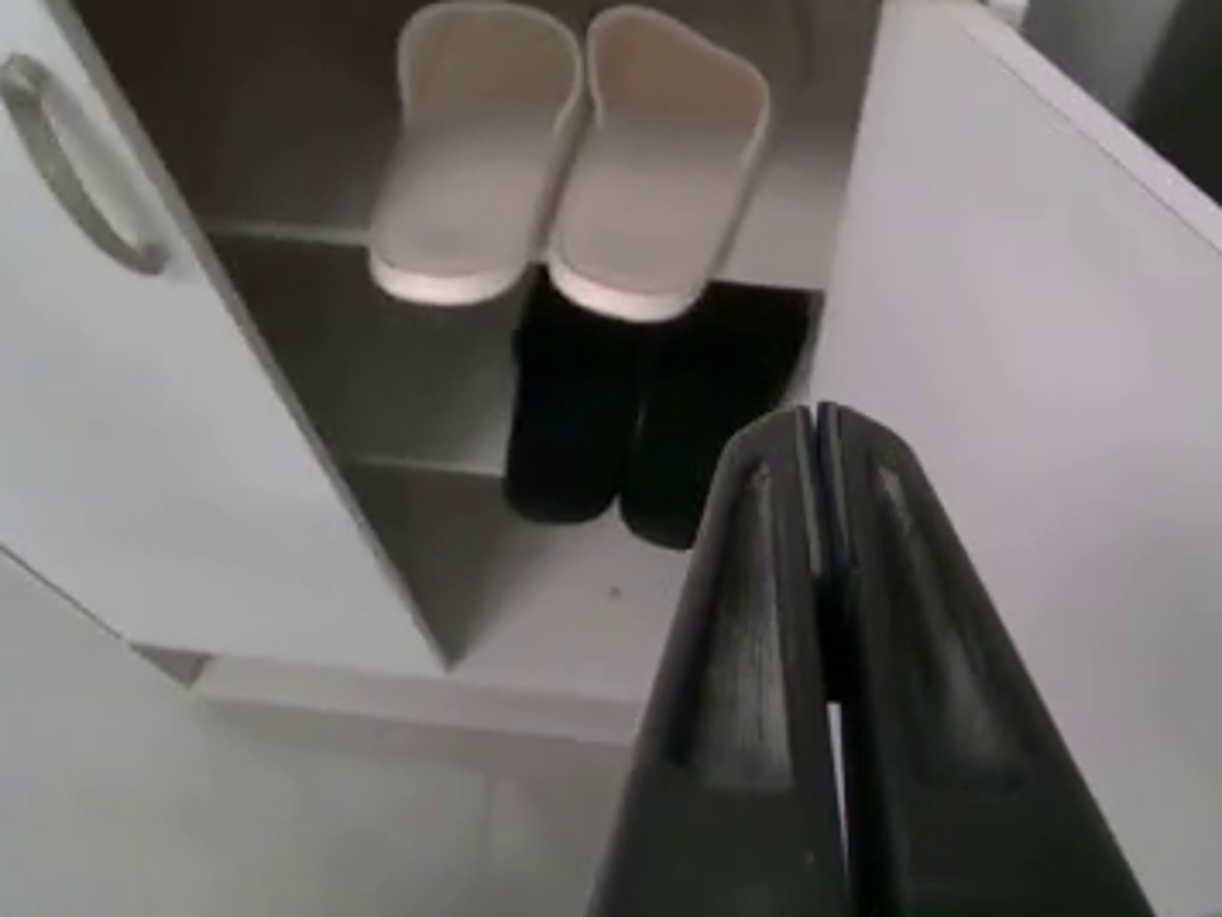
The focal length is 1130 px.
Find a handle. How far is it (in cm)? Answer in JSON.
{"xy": [29, 80], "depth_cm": 36.9}
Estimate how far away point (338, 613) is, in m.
0.818
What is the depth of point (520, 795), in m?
1.048
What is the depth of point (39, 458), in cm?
62.3
